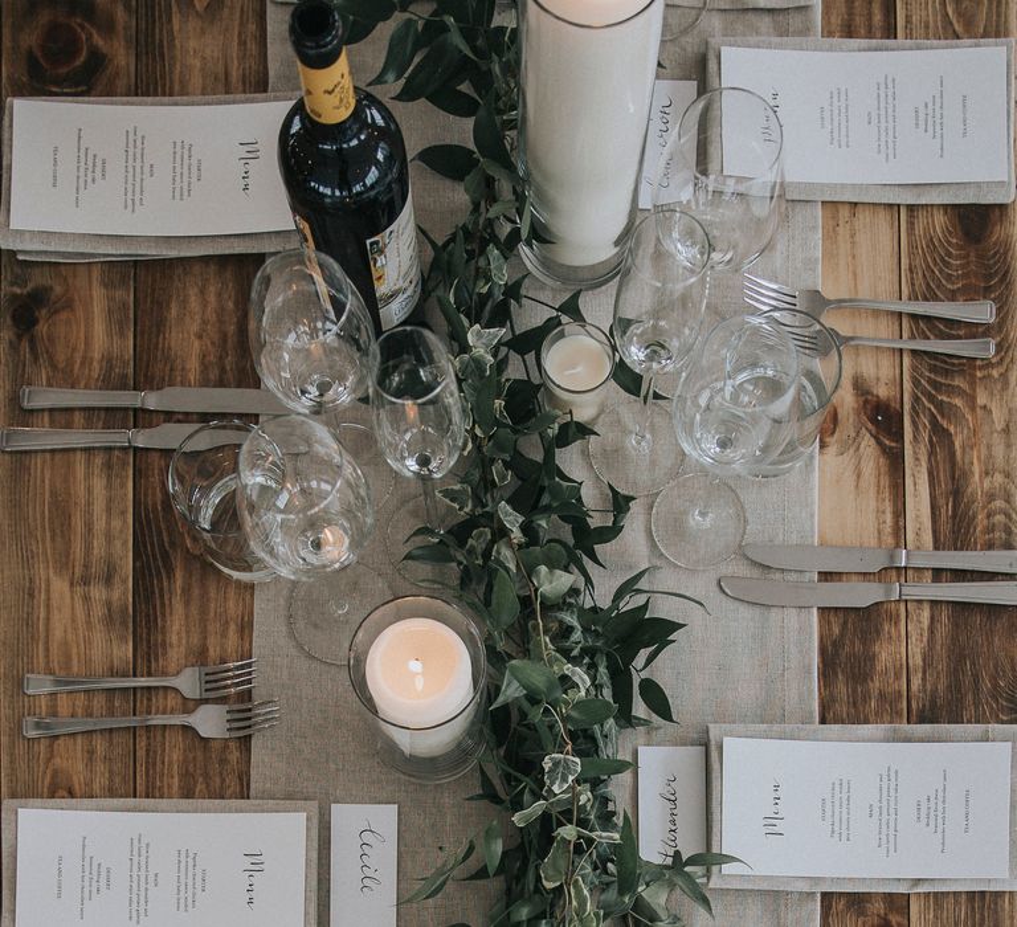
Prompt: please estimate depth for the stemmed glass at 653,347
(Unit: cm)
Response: 109.0 centimetres

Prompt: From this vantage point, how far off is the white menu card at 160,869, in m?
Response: 1.110 metres

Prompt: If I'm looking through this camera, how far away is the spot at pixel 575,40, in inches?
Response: 37.1 inches

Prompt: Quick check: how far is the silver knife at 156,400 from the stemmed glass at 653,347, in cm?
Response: 36.4 centimetres

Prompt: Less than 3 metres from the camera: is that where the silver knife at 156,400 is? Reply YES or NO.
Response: YES

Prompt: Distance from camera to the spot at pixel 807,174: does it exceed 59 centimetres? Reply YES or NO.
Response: YES

